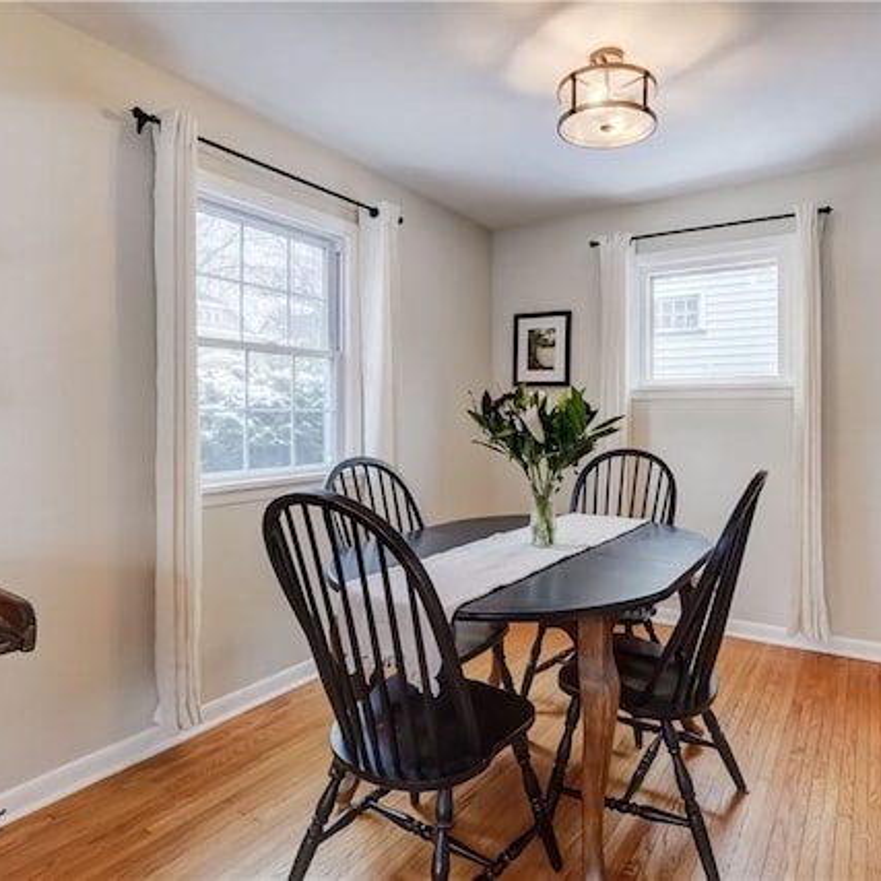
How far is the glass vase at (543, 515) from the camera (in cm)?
212.5
